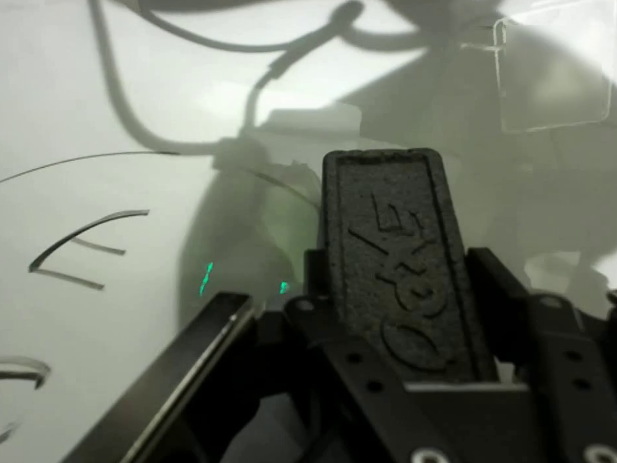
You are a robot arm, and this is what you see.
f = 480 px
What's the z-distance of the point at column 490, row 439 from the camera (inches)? 3.3 inches from the camera.
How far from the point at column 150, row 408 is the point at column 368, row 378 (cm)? Looks like 4.0 centimetres.
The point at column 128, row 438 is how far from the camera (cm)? About 8.1 centimetres.
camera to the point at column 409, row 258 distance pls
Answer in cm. Its depth is about 15.3 centimetres.
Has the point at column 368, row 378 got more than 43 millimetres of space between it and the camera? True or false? true
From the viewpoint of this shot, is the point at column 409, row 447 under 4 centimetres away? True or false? false
